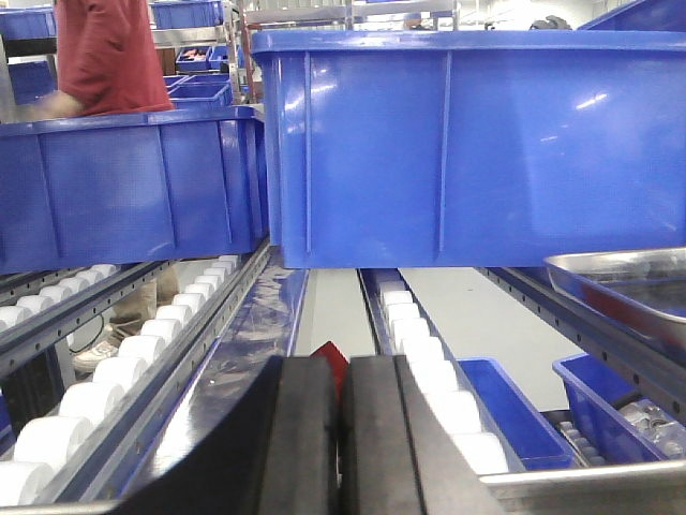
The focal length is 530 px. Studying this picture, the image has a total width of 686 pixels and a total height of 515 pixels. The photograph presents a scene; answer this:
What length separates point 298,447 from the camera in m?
0.076

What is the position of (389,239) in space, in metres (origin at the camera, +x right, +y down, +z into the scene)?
(0.046, 0.005, 0.417)

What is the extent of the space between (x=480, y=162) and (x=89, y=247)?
1.505ft

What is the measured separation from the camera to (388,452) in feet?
0.250

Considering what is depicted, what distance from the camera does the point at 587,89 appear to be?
395 millimetres

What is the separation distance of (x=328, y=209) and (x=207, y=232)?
0.858ft

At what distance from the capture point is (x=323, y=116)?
38.8 centimetres

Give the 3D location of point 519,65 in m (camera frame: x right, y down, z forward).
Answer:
(0.135, -0.120, 0.383)

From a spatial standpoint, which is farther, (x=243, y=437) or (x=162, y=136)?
(x=162, y=136)

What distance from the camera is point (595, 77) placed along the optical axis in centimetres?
39.3

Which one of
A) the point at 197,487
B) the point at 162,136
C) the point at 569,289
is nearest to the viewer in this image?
the point at 197,487

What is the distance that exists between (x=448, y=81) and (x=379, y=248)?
0.134 m

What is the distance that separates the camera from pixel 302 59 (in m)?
0.373

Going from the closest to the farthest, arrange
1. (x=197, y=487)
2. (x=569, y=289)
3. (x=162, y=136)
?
(x=197, y=487) → (x=569, y=289) → (x=162, y=136)

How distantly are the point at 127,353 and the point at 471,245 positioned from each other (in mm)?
265

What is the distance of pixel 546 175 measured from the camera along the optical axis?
409mm

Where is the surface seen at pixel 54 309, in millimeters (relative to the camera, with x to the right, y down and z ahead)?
(-261, 72, 503)

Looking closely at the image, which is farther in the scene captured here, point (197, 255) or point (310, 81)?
point (197, 255)

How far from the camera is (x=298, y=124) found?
0.388 m

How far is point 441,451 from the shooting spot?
0.251 feet

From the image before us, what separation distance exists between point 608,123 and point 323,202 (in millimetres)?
223

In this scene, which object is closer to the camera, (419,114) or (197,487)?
(197,487)

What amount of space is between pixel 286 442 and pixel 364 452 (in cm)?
1.1
